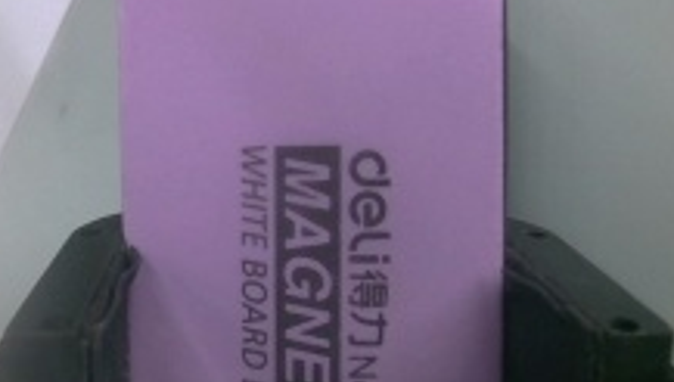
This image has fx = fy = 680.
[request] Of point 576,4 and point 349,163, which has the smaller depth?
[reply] point 349,163
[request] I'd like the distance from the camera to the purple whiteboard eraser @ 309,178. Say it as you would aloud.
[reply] eighty-seven millimetres
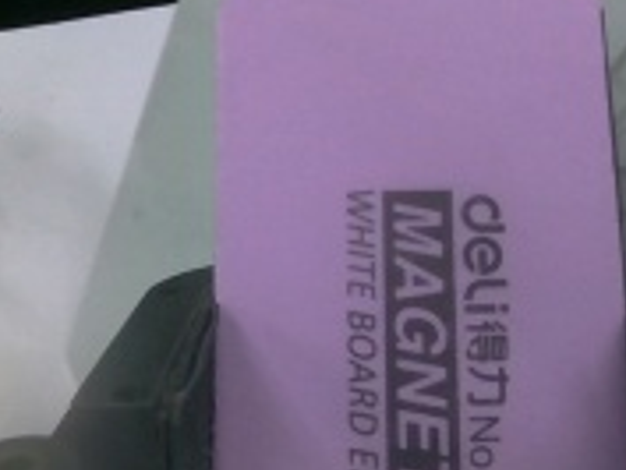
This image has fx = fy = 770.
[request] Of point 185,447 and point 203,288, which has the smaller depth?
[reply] point 185,447
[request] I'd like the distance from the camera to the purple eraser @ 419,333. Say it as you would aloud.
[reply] eighty-seven millimetres
